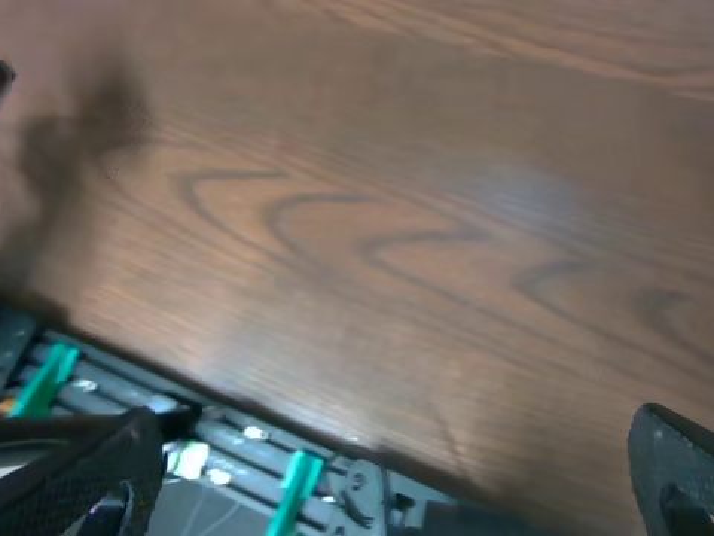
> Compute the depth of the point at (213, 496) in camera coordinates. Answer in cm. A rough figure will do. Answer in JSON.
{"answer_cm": 38}
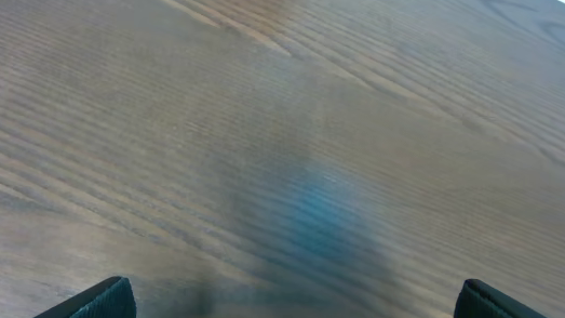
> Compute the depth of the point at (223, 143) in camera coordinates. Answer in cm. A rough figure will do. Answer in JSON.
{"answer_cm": 23}
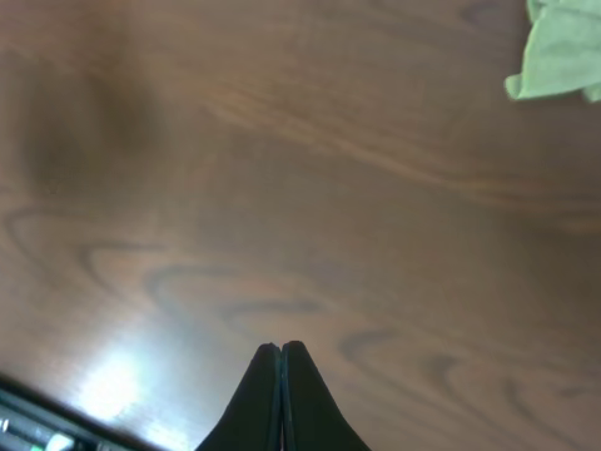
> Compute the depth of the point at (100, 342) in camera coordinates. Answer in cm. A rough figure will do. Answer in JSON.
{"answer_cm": 45}
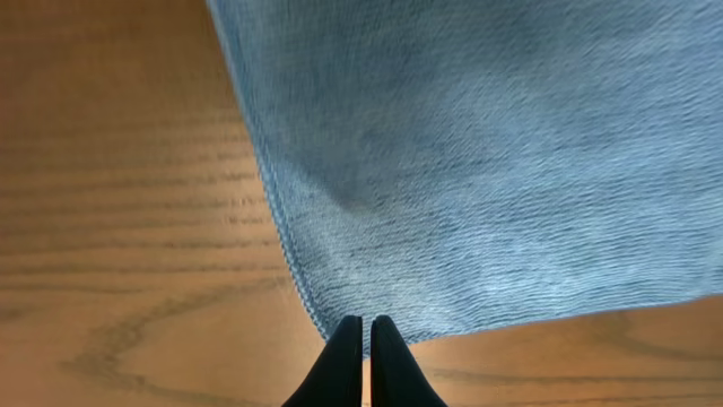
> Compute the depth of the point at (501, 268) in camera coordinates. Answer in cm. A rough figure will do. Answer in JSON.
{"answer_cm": 12}
